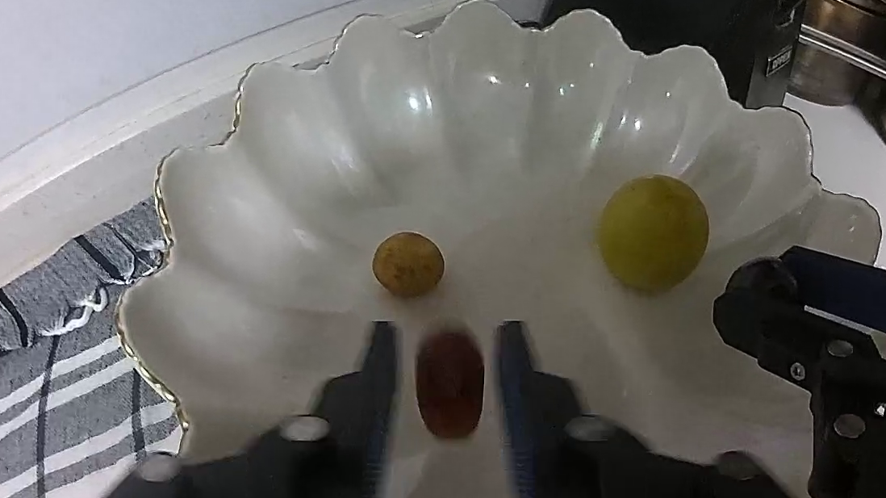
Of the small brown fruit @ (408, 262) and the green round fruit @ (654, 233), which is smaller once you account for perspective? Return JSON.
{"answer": "small brown fruit"}
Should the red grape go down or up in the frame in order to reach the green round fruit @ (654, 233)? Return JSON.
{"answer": "up"}
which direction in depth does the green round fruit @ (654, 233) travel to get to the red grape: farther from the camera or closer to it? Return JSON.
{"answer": "closer"}
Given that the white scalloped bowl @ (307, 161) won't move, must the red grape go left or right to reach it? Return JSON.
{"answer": "left"}
